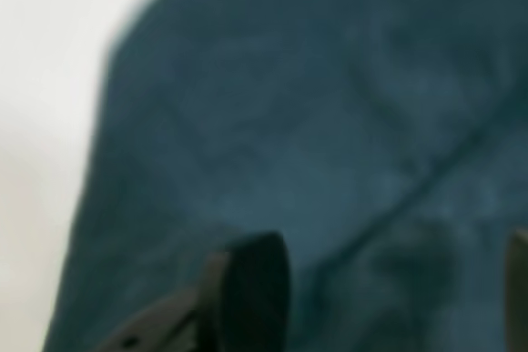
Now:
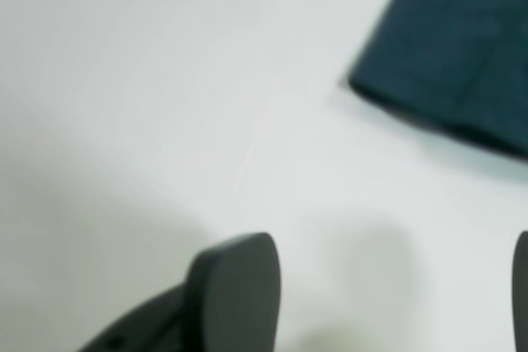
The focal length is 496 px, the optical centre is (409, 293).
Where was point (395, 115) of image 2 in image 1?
out of view
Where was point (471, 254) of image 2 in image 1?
out of view
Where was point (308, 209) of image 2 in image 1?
out of view
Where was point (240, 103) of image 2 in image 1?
out of view
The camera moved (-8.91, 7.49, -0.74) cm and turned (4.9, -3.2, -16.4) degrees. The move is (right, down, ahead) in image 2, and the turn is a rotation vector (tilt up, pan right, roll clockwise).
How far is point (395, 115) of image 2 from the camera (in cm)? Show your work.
In image 1: out of view, so can't triangulate
Depth ≈ 18.0 cm
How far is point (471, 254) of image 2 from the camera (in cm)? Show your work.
In image 1: out of view, so can't triangulate
Depth ≈ 17.3 cm
